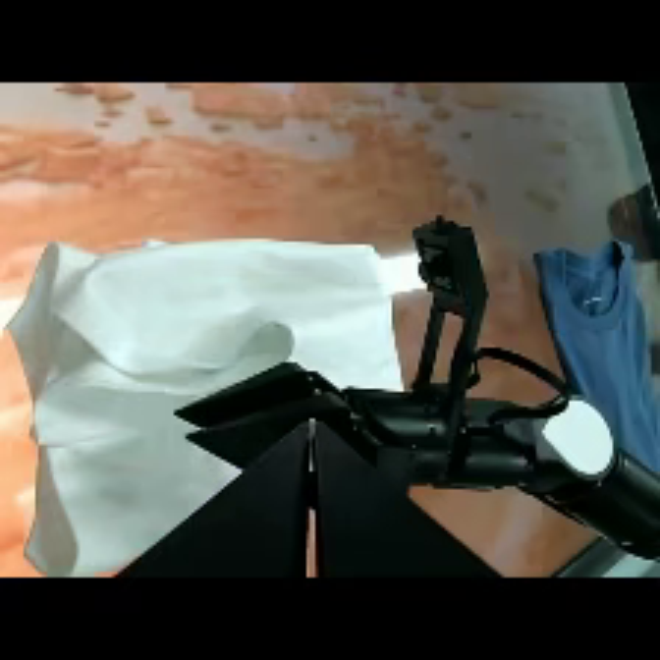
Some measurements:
> Does the spot at (593, 101) sit beyond the 220 centimeters mark from the camera? Yes or no?
no
> At what distance from the camera does the spot at (605, 375) appear? Measure in cm. Number only.
89.8
> What's the depth of the spot at (175, 493) in this frame? Measure in cm. Number only.
48.7
> the depth at the spot at (45, 225)? Measure in cm. Number only.
46.7
> Compute the depth of the spot at (122, 499) in camera coordinates. Measure in cm. Number only.
46.4
> Tell me the distance between the camera and the spot at (63, 372). Measure in cm. Number only.
45.0
> From where this photo was taken, how far away is the spot at (119, 169)? Measure in cm. Number only.
51.0
> Say how far the spot at (605, 375) is from the spot at (175, 493). Measure in cm. Number only.
62.7
